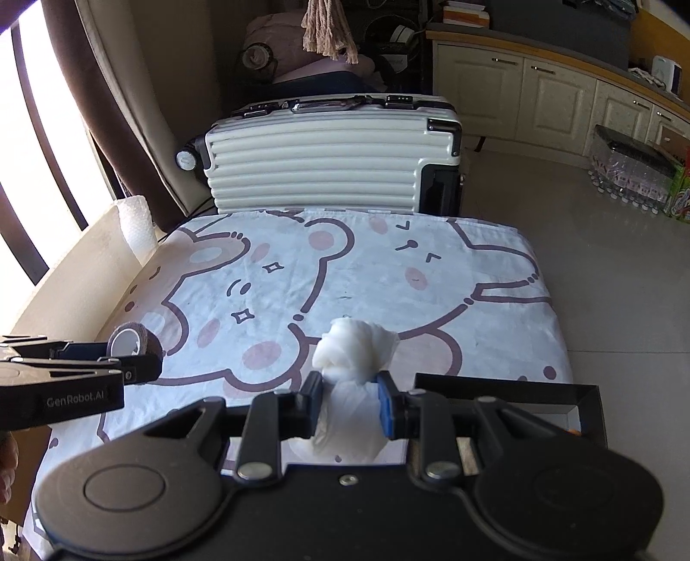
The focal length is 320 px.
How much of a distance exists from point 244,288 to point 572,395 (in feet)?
1.519

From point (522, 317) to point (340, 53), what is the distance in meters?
0.445

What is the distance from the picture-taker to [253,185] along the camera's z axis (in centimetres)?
57.9

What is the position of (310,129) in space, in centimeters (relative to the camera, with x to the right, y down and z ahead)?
(-6.9, -28.5, 48.3)

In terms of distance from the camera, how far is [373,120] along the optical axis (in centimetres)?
45.9

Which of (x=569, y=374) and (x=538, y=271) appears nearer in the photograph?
(x=569, y=374)

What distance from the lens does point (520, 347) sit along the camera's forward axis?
366mm

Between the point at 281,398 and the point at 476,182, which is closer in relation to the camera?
the point at 281,398

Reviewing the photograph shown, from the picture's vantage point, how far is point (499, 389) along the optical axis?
0.916 feet

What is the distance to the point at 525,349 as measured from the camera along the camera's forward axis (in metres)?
0.363

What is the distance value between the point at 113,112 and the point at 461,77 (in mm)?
1183

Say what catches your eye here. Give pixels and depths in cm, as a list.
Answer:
- black box (591, 396): 25.3 cm

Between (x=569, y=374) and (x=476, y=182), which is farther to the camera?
(x=476, y=182)

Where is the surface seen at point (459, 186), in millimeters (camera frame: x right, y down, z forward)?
(202, -212, 552)

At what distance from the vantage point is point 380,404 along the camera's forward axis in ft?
0.397

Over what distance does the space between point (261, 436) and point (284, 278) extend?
42.5 centimetres

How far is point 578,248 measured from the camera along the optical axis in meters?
0.752

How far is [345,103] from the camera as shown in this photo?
1.605ft
